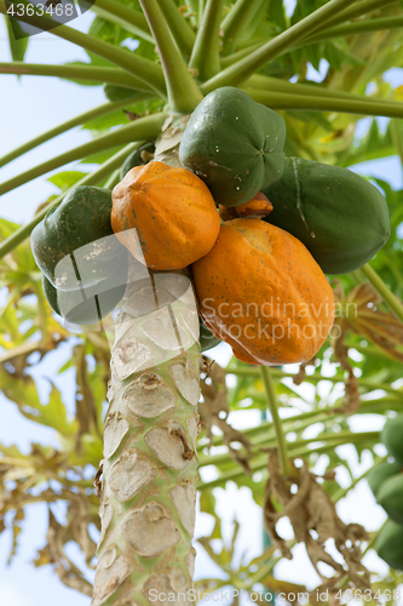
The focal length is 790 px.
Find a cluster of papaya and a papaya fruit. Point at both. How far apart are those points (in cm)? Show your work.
Cluster of papaya: at (234, 228), depth ≈ 93.0 cm
Papaya fruit: at (264, 295), depth ≈ 89.0 cm
Difference across the image ≈ 8.6 cm
Depth difference = 93.0 − 89.0 = 4.0 cm
Straight-line distance = √(difference across the image² + depth difference²) = √(8.6² + 4.0²) = 9.5 cm
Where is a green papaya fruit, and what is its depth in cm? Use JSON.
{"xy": [329, 213], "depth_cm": 97.8}
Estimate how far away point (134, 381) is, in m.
0.84
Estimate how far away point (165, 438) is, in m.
0.82
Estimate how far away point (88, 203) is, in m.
0.92
